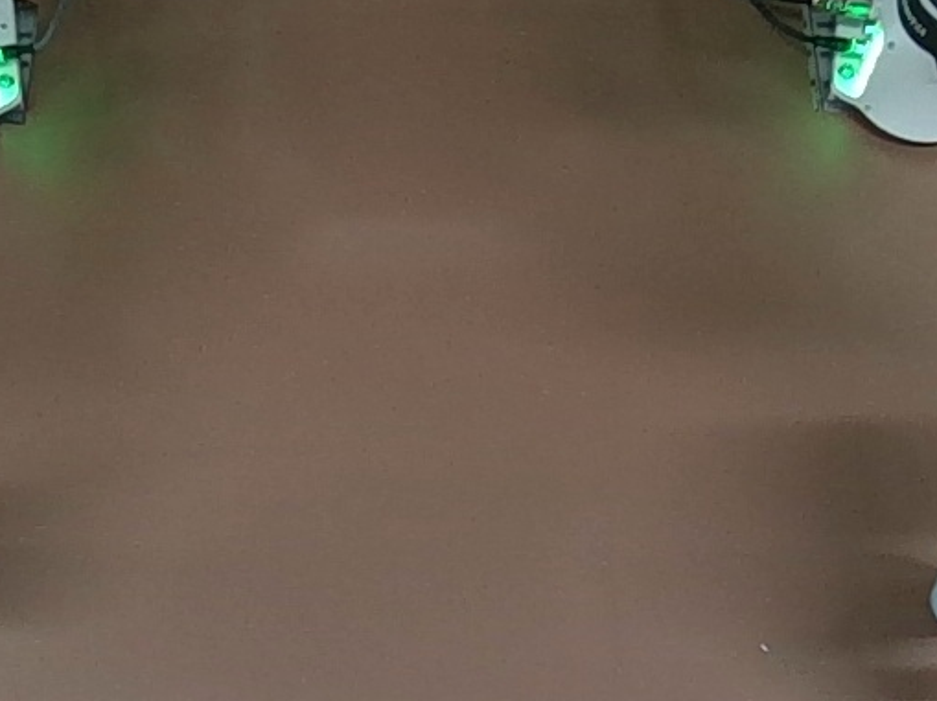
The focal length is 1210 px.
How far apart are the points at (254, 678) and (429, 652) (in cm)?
15.8
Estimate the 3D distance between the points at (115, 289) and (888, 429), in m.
0.767
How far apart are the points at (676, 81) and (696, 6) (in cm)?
10.6
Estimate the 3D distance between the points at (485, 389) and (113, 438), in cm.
36.0
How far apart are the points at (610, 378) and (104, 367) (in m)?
0.494
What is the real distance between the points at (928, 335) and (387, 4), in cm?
66.7
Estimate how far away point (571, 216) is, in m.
1.234
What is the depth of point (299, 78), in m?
1.285
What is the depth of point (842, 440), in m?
1.141
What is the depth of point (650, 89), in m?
1.289
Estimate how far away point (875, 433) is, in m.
1.147
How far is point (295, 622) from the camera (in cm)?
109.8
